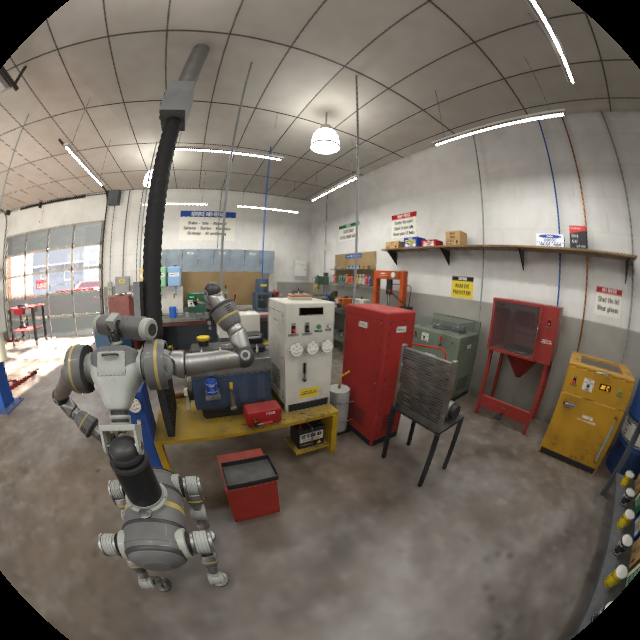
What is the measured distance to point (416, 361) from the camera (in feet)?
5.025

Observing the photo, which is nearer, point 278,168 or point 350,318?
point 350,318

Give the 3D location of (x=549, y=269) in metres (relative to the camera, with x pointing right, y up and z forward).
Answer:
(2.596, 0.571, 1.866)

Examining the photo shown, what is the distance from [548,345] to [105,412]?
4.626 meters

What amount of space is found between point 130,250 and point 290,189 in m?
4.446

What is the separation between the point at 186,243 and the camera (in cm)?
538.0

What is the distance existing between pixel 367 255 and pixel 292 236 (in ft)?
9.290

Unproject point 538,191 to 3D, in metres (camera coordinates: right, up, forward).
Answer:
(2.587, 1.521, 1.786)

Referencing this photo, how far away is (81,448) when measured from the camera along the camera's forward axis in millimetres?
1216

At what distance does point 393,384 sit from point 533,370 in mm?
1950

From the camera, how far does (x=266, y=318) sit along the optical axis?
140.33 inches

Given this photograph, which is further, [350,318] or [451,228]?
[451,228]

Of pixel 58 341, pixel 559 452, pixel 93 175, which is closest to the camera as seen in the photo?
pixel 559 452

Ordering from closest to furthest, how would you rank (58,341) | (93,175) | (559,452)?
(559,452) → (93,175) → (58,341)

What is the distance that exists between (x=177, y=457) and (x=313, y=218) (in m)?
6.728

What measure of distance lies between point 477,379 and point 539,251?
1.860 meters

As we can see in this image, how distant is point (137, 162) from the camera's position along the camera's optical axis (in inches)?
123.16

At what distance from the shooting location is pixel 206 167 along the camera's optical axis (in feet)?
13.281

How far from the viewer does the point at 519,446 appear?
5.272ft

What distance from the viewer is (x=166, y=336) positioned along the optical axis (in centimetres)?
342.1

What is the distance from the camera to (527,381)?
2.154m

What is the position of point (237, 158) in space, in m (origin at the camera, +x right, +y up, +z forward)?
(-1.592, 3.116, 3.834)

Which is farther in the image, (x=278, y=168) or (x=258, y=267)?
(x=258, y=267)
